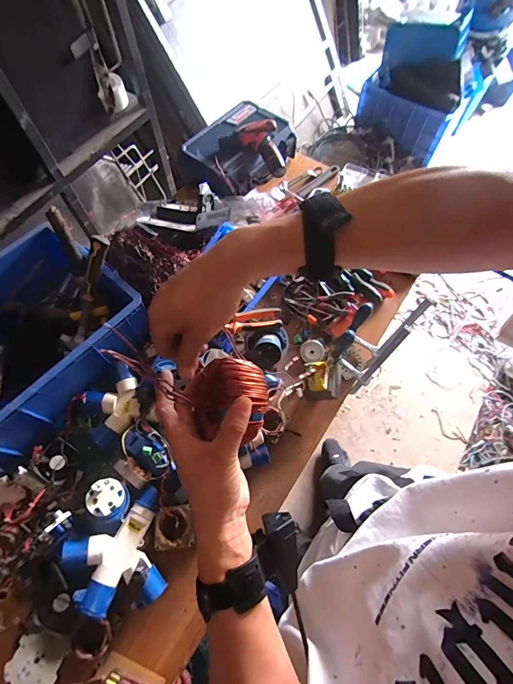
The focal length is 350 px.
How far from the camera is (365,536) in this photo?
42.1 centimetres

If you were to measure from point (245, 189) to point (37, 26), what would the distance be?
0.59 metres

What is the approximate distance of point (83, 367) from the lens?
759 mm

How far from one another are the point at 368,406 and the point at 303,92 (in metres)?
2.07

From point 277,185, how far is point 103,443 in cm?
93.4

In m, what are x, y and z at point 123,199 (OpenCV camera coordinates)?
(-0.537, -0.576, 1.432)

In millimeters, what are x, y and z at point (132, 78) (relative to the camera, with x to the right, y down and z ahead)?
(-353, -751, 1019)

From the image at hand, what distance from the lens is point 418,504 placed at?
0.39 m

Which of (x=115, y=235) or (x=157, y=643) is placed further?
(x=115, y=235)

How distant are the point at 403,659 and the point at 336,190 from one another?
1.19 metres

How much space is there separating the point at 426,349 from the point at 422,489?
154.1 centimetres

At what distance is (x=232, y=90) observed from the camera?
1.87 metres

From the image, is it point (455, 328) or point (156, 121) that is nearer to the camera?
point (156, 121)

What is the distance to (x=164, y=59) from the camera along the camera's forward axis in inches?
63.19

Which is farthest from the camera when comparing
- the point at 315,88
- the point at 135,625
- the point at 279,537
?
the point at 315,88

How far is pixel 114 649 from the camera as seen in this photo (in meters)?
0.63

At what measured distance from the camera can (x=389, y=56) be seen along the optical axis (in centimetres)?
208.3

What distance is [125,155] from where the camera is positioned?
4.628 feet

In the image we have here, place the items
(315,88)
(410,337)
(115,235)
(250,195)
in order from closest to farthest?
1. (115,235)
2. (250,195)
3. (410,337)
4. (315,88)

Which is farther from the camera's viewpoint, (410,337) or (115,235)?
(410,337)

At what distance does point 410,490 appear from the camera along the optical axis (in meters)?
0.42

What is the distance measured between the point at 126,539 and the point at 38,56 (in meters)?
1.08

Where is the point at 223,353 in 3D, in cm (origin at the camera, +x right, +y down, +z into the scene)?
(-7.9, 3.0, 83.7)
